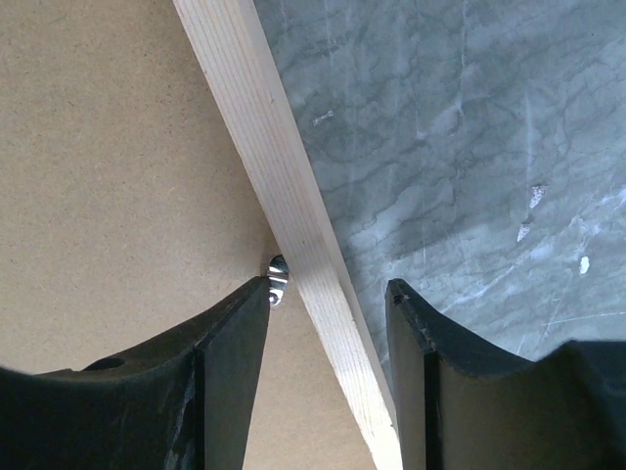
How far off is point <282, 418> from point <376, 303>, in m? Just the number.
0.077
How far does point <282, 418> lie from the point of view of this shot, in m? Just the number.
0.200
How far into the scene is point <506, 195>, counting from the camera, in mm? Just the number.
145
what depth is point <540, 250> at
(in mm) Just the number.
155
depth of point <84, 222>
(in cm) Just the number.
15.5
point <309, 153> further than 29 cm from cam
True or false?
false
